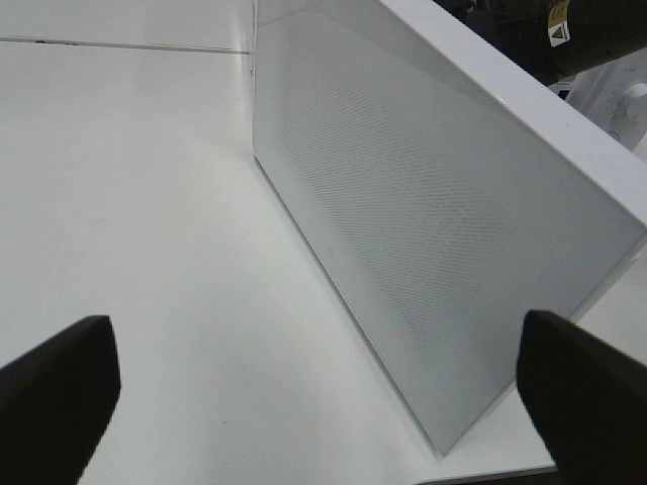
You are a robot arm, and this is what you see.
How far away from the viewer does the surface at <306, 41> sit (meters)? Return JSON. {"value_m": 0.358}
Where along the depth axis is the surface at <85, 287>, counting from the camera (meters)? Return JSON. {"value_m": 0.409}
Is the surface at <381, 208> farther from the camera than the surface at <200, 356>? Return JSON. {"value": false}
What's farther from the viewpoint: the surface at <436, 92> or the surface at <372, 80>? Return JSON. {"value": "surface at <372, 80>"}
How distant is the surface at <372, 80> from the surface at <306, 41> (meters)? Return JSON. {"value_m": 0.087}
